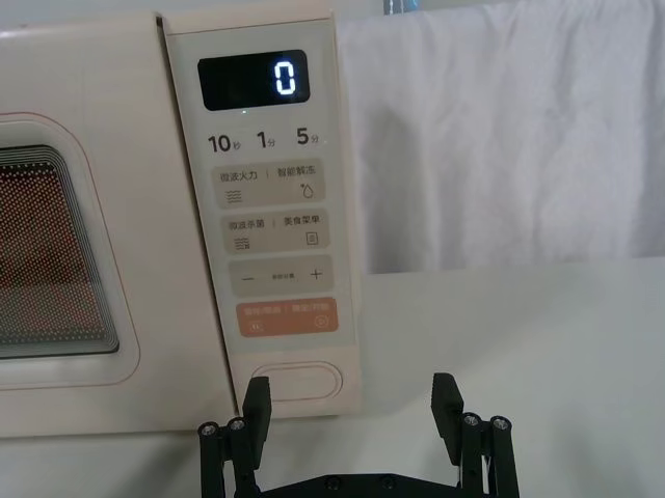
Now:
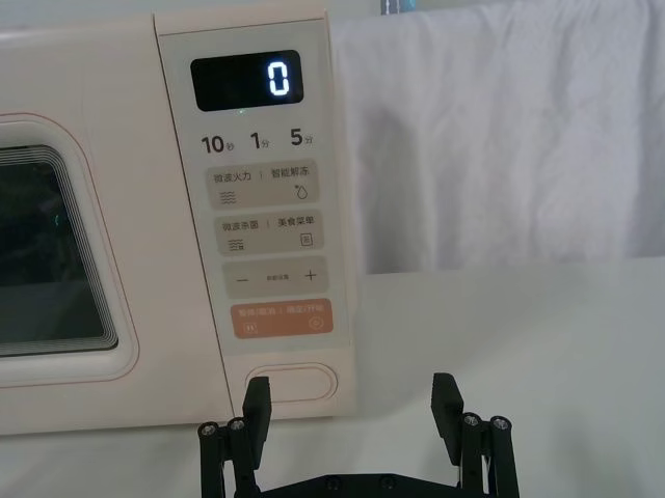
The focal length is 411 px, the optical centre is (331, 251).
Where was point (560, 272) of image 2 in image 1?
[564, 272]
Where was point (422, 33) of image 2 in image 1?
[426, 33]
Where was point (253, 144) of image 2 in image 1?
[259, 143]
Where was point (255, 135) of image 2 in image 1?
[261, 134]
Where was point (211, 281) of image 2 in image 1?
[217, 280]
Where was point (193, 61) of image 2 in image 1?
[200, 61]
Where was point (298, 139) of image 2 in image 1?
[304, 138]
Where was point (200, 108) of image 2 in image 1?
[206, 107]
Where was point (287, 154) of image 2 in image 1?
[293, 153]
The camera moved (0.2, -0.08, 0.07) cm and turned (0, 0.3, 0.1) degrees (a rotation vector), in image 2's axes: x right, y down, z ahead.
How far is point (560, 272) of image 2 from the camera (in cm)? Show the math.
In image 1: (564, 272)
Lens distortion: small
With the camera's turn undone = (564, 272) rotated by (0, -0.3, -0.1) degrees = (561, 272)
Parallax in x = 561 - 560 = 1 px, too small to triangulate
Estimated depth ≈ 46.5 cm
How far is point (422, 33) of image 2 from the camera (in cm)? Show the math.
In image 1: (426, 33)
Lens distortion: small
With the camera's turn undone = (426, 33) rotated by (0, -0.3, -0.1) degrees = (423, 33)
Parallax in x = 423 - 422 = 1 px, too small to triangulate
Estimated depth ≈ 49.5 cm
